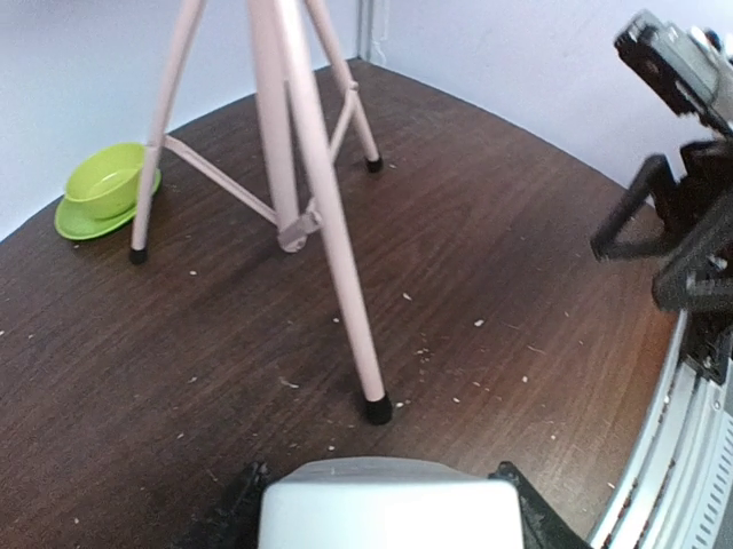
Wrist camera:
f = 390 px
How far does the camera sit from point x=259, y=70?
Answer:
Somewhere near 20.5 centimeters.
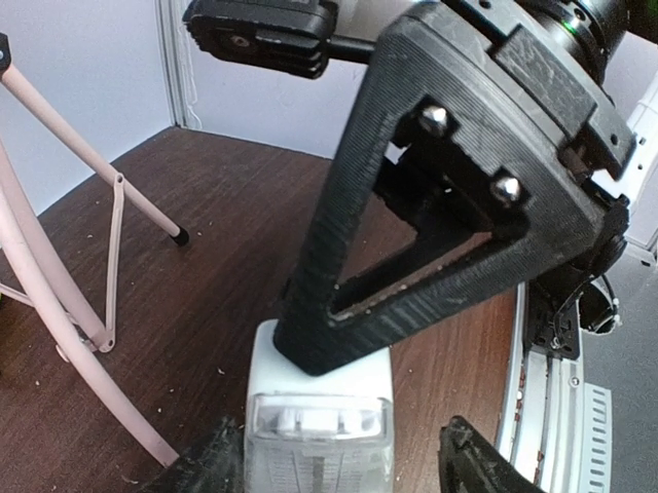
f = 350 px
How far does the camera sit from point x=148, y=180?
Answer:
Somewhere near 50.3 centimeters.
